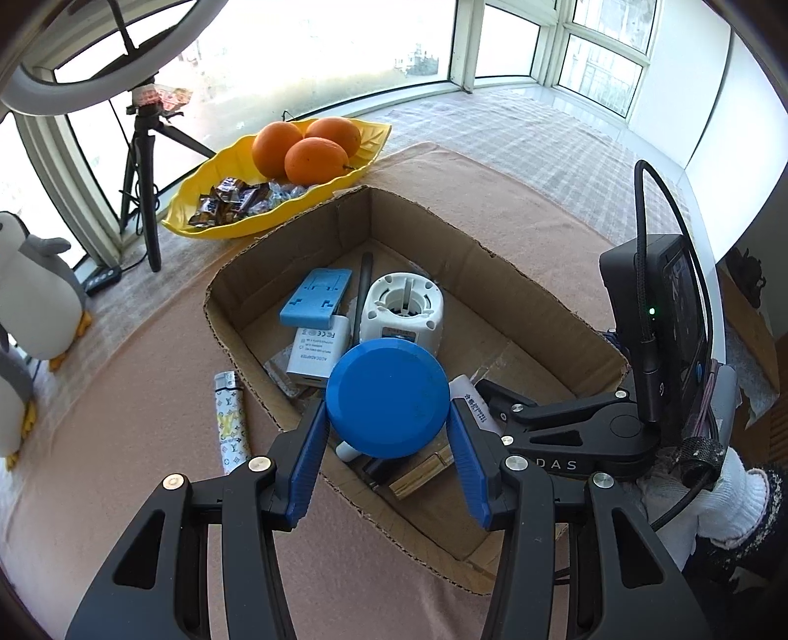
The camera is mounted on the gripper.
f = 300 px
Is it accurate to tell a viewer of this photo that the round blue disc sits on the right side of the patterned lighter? yes
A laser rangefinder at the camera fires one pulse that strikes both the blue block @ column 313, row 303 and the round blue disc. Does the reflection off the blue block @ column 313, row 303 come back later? yes
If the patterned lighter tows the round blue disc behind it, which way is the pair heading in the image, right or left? left
